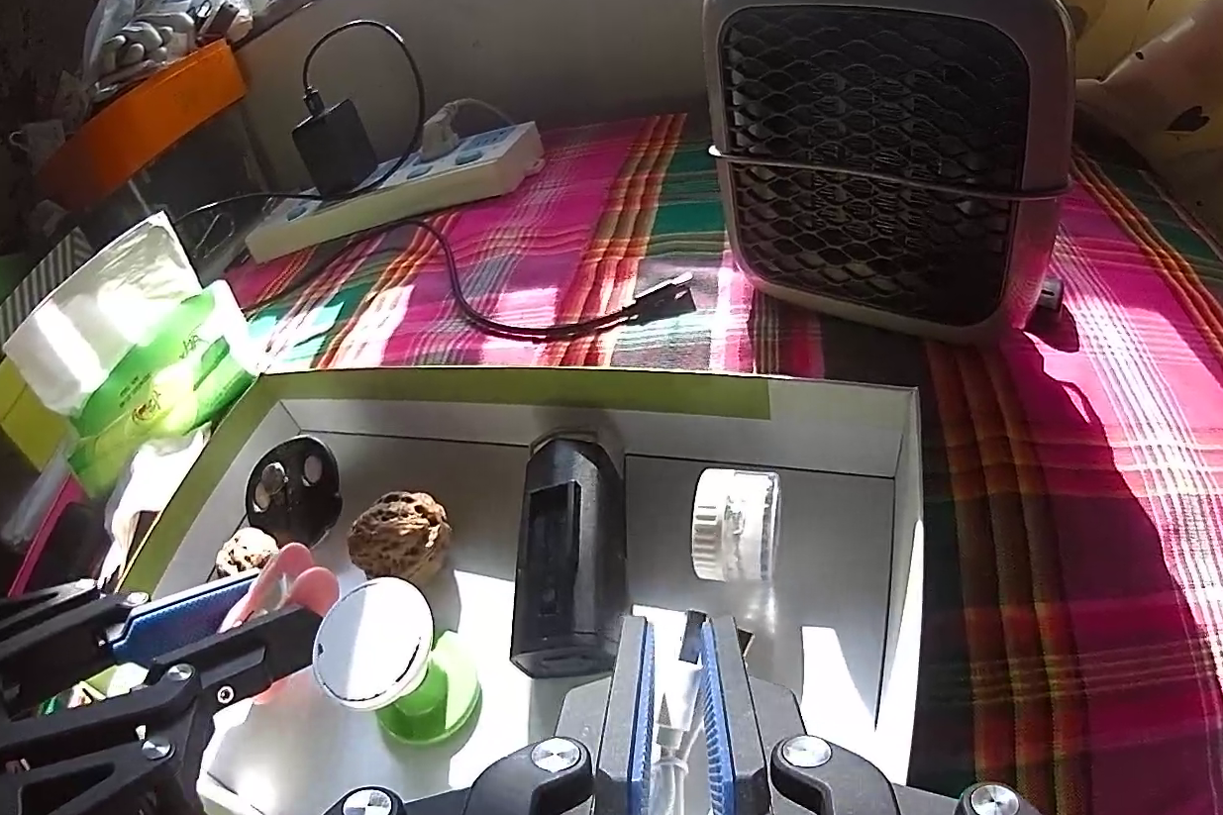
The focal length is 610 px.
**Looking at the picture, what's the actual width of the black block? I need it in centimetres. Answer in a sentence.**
I'd say 2.7 cm.

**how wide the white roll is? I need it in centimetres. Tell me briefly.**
Close to 1.9 cm.

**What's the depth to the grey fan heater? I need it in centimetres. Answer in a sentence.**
The camera is 14.7 cm from the grey fan heater.

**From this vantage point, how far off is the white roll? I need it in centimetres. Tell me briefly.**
Maybe 13.5 cm.

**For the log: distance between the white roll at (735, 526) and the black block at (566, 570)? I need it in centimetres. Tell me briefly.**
Somewhere around 4.1 cm.

